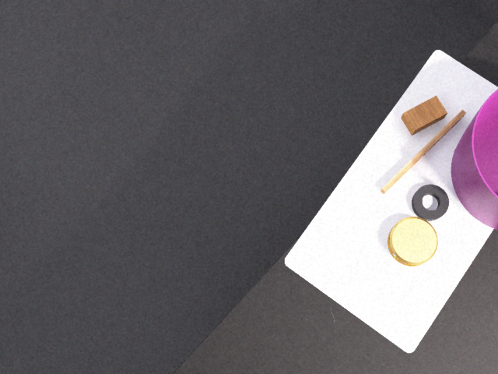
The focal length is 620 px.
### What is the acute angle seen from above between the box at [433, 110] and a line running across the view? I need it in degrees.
28 deg

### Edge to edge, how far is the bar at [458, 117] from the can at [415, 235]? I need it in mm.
57 mm

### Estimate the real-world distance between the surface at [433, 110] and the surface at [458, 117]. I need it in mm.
48 mm

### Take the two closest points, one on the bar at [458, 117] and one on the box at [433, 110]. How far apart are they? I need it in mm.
14 mm

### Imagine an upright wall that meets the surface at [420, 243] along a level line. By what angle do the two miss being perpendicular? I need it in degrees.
0 deg

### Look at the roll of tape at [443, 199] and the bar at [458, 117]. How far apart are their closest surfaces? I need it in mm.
37 mm

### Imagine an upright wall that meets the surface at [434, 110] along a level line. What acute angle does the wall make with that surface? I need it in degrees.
90 deg

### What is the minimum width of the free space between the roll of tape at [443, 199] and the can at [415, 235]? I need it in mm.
6 mm

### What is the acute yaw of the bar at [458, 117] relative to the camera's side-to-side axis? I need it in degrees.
43 deg

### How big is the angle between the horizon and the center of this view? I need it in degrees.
76 deg

